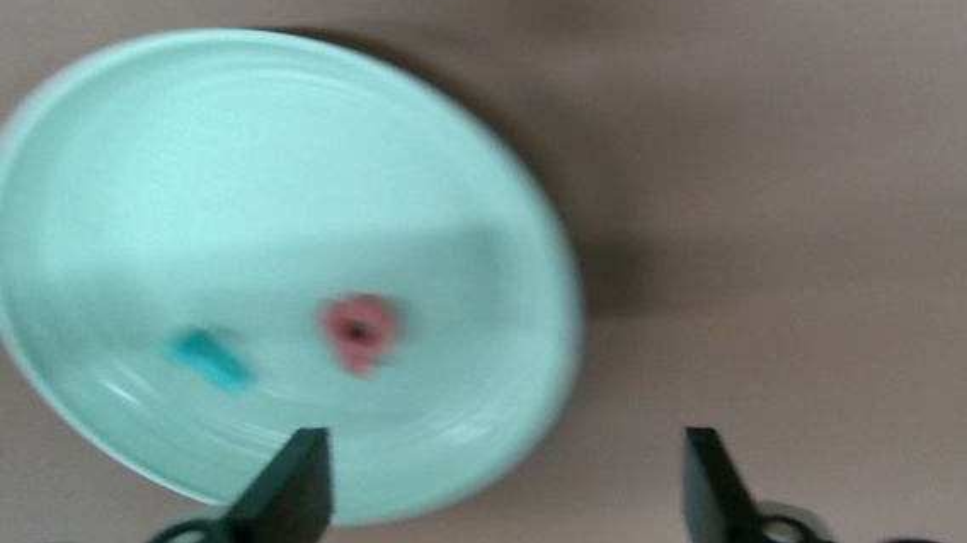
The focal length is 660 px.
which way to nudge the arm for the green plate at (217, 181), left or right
Left
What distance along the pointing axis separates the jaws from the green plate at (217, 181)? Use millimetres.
73 millimetres
